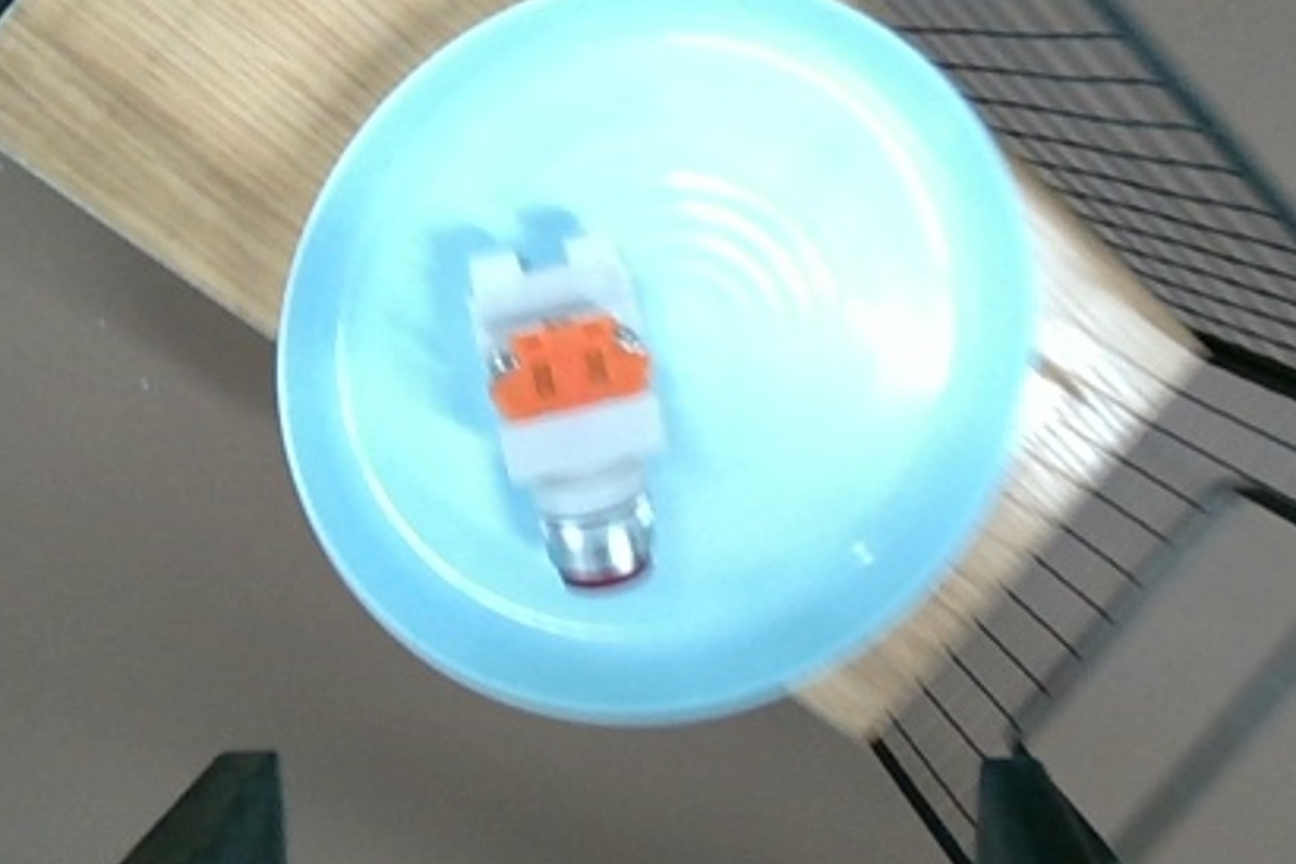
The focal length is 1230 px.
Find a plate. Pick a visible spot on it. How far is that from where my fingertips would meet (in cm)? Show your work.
Where the fingertips would meet: pixel (630, 828), depth ≈ 16.4 cm
Plate: pixel (805, 203), depth ≈ 30.6 cm
Forward = object depth − fingertip depth = 30.6 − 16.4 = 14.2 cm
Right of the fingertips ≈ 3.5 cm
Down from the fingertips ≈ -10.3 cm
Distance = √(forward² + right² + down²) = √(14.2² + 3.5² + (-10.3)²) = 17.9 cm
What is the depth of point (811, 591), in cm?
33.2
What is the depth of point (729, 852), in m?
0.555
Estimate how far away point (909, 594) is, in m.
0.323
